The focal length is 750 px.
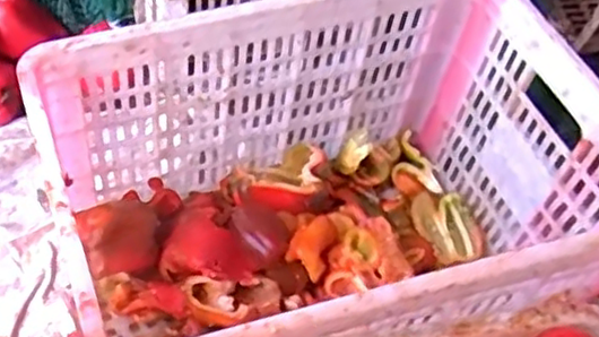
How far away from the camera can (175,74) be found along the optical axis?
2.590ft

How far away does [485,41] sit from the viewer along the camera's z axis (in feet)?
2.90

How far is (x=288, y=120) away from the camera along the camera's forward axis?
0.93 meters

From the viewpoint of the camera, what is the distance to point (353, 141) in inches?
38.93

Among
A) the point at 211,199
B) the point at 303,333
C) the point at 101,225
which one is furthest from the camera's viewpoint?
the point at 211,199

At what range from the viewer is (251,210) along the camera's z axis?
2.873ft

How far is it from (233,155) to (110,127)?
182 millimetres

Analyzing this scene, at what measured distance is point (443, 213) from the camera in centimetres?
96.3

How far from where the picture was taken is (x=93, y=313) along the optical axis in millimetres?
529

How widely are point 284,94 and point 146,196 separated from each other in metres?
0.21

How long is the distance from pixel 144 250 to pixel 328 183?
0.819ft

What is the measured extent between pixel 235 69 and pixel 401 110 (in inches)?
10.74

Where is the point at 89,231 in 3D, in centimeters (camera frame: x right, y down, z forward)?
(-23.4, 7.0, 81.1)

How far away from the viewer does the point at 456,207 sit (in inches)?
38.53

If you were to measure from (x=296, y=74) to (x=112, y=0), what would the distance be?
334 millimetres

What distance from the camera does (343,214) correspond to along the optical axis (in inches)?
36.10

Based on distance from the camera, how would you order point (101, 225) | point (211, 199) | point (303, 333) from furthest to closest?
point (211, 199), point (101, 225), point (303, 333)

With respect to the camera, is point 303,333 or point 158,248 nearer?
point 303,333

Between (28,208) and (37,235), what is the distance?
0.171ft

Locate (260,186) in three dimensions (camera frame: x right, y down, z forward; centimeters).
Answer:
(-4.7, 2.1, 89.5)

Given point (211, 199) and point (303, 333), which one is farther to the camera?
point (211, 199)

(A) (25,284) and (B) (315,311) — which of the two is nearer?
(B) (315,311)

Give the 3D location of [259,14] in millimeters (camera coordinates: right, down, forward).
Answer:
(-42, -156, 774)
